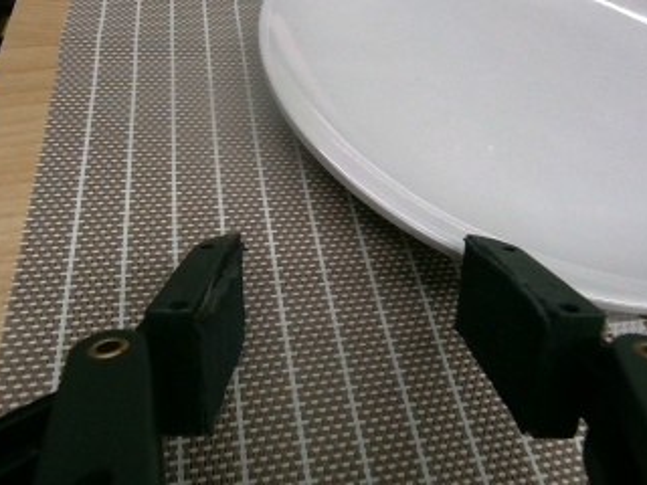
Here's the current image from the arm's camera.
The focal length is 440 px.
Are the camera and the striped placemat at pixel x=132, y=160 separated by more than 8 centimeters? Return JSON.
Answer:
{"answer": true}
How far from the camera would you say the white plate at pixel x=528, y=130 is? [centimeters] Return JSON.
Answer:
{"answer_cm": 15.9}
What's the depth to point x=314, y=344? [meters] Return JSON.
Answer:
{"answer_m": 0.108}
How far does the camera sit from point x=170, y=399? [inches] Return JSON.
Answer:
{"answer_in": 2.7}
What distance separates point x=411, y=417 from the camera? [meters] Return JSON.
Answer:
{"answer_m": 0.102}
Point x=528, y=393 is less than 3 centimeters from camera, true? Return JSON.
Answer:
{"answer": false}
